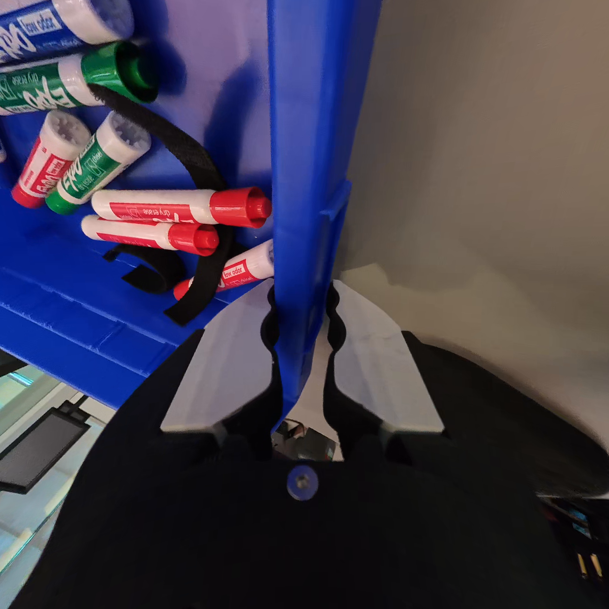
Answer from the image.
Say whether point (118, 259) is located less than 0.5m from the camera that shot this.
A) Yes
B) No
A
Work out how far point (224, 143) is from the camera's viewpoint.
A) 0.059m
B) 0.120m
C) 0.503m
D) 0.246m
B
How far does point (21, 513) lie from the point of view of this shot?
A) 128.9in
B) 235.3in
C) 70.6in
A
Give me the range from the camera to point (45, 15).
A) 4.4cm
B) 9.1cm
B
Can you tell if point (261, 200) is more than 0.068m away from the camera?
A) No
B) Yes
B
